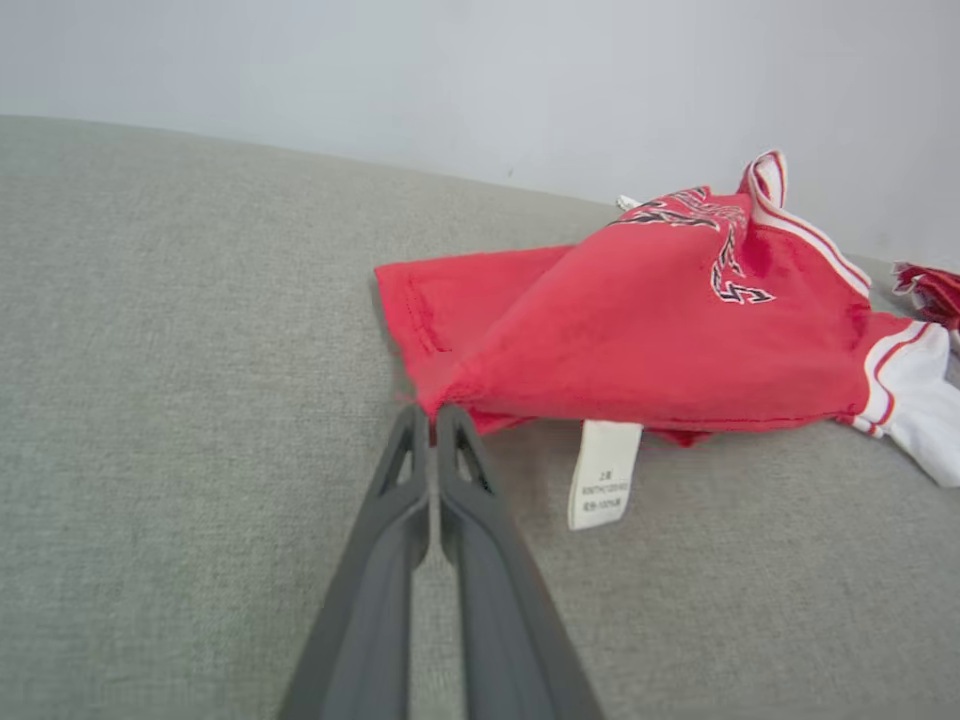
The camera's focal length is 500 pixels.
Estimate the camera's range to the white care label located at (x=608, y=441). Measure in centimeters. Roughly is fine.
15 centimeters
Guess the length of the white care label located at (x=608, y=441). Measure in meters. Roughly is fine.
0.03 meters
